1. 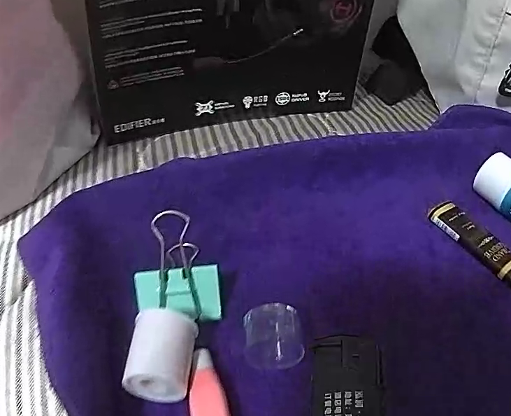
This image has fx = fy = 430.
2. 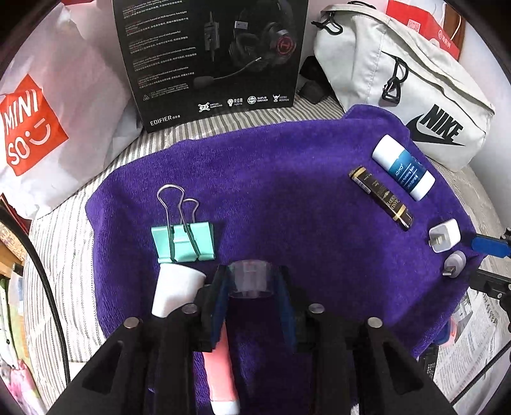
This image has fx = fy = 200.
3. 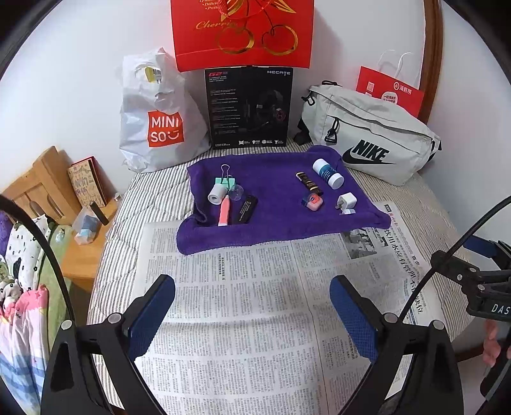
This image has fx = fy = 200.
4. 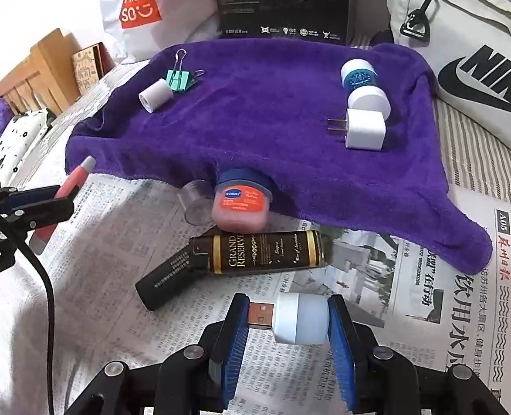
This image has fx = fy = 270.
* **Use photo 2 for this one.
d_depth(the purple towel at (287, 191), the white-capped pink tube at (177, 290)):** 6.6 centimeters
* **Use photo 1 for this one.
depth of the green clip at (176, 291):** 20.2 centimeters
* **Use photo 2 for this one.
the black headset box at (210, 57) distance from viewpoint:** 15.6 centimeters
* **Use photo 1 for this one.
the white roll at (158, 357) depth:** 16.3 centimeters
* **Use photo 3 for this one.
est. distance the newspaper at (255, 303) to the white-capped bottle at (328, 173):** 30.4 centimeters
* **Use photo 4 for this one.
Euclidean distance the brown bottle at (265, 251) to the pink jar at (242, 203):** 3.1 centimeters
